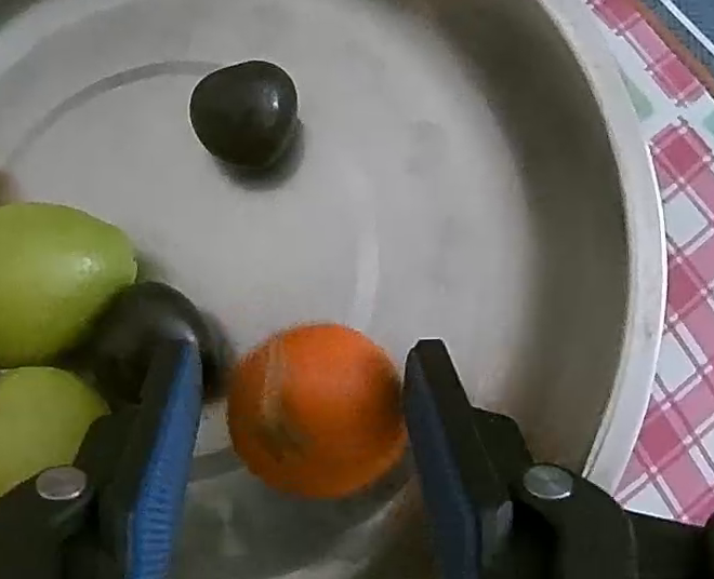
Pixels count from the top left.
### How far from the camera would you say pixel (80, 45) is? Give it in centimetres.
17.7

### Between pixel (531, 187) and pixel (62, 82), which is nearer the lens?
pixel (531, 187)

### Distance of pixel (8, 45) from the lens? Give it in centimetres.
17.5

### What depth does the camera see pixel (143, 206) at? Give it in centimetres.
16.7

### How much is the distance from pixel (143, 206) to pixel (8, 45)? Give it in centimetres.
7.5

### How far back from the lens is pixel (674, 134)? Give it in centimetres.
16.2

